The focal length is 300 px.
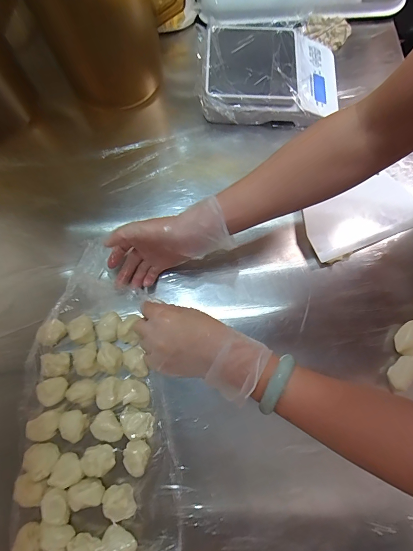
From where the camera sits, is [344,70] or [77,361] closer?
[77,361]

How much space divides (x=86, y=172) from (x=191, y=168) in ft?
0.556

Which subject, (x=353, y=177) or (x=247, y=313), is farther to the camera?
(x=247, y=313)

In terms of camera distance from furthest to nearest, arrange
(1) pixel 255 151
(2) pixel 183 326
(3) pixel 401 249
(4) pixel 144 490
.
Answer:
(1) pixel 255 151 > (3) pixel 401 249 > (4) pixel 144 490 > (2) pixel 183 326

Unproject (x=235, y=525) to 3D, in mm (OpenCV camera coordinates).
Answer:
(74, 636, 777)

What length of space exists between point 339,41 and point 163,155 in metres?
0.398

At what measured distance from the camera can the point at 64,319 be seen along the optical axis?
1.338 feet

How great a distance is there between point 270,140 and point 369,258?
24.7 cm

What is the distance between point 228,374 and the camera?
1.004ft

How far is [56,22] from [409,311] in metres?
0.811

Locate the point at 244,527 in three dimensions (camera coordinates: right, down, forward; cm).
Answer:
(9.6, 63.8, 77.3)

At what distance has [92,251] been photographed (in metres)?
0.444

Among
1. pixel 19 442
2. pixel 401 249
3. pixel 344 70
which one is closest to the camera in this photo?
pixel 19 442

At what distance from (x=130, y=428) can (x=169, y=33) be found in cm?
67.5

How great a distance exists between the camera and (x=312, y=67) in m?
0.513

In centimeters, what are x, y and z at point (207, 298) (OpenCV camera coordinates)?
(0.2, 3.2, 42.6)

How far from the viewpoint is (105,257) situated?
43.1 centimetres

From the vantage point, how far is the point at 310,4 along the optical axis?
0.568 metres

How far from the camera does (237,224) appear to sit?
359 millimetres

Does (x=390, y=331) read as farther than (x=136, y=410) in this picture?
Yes

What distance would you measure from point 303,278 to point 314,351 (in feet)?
0.342

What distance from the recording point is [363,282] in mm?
445

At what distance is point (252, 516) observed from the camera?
802mm
